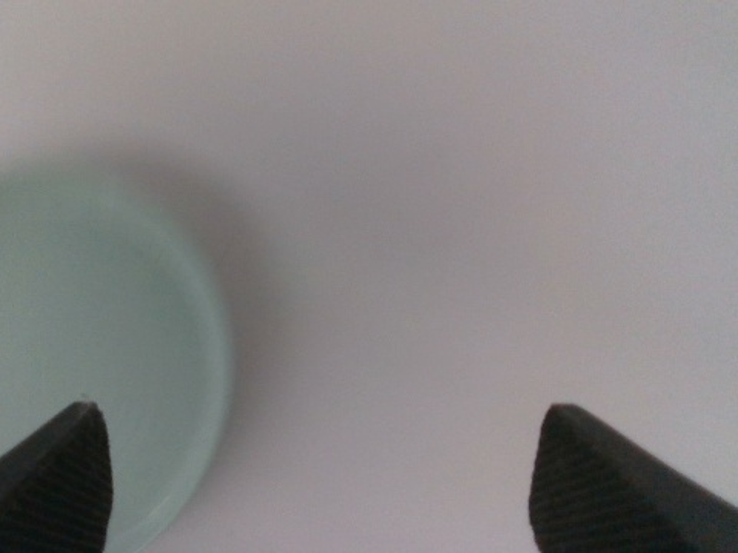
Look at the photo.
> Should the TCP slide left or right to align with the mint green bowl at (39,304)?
From what I can see, left.
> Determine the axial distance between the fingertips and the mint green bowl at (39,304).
About 23.0 cm.
